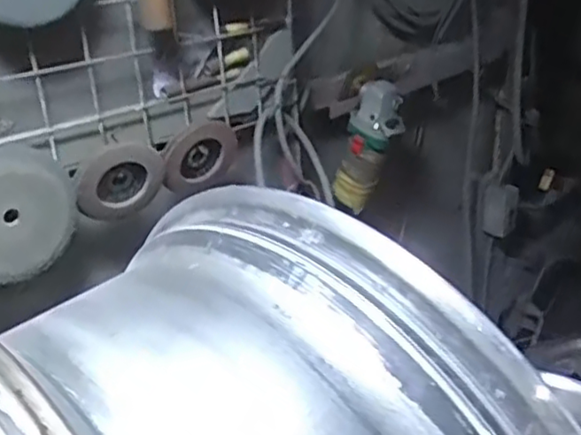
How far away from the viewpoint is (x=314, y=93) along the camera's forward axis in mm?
918

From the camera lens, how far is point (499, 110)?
46.63 inches

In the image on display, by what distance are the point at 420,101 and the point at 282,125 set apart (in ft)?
1.035

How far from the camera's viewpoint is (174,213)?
19.73 inches

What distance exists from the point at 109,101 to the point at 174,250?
27.1 centimetres

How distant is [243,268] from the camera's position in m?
0.380

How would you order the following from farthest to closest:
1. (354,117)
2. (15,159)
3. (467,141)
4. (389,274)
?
1. (467,141)
2. (354,117)
3. (15,159)
4. (389,274)

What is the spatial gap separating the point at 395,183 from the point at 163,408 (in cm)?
89.3

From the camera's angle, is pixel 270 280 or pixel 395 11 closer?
pixel 270 280

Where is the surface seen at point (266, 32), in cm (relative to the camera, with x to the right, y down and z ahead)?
(-2.8, -21.1, 74.3)

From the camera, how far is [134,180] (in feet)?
2.155

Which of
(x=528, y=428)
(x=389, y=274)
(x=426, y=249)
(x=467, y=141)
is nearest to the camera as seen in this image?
(x=528, y=428)

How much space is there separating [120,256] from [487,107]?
71.7 cm

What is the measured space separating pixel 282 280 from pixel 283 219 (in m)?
0.050

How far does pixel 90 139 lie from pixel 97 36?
98 millimetres

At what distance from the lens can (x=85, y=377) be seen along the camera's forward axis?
1.031ft

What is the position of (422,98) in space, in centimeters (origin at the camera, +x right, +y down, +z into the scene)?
(20.2, -18.2, 100.1)

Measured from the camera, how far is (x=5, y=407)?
266 mm

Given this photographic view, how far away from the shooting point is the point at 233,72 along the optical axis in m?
0.735

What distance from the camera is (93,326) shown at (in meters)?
0.353

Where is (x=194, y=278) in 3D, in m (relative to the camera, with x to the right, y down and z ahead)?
(-0.057, 0.036, 0.385)

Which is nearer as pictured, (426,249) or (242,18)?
(242,18)
